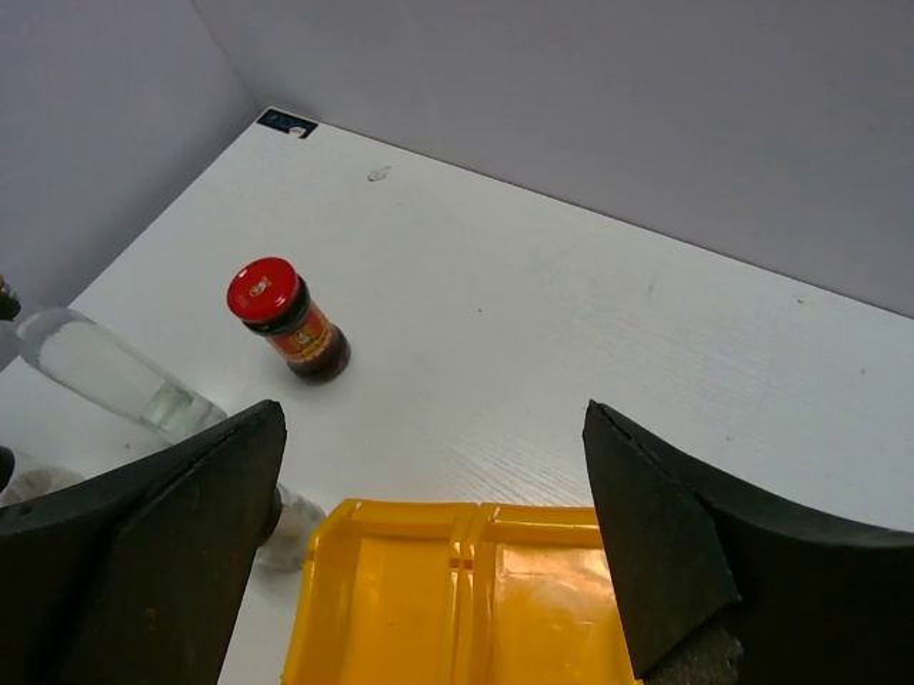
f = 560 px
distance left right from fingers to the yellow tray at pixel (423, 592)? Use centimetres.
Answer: Roughly 2.2 centimetres to the left.
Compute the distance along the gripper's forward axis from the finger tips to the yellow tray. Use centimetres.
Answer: 5.4 centimetres ahead.
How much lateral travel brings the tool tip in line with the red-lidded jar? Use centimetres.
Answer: 16.0 centimetres to the left or so.
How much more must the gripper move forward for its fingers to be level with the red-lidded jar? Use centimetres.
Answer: 26.1 centimetres along the approach axis.
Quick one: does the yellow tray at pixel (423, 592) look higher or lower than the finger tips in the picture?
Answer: The yellow tray at pixel (423, 592) is lower in the picture.
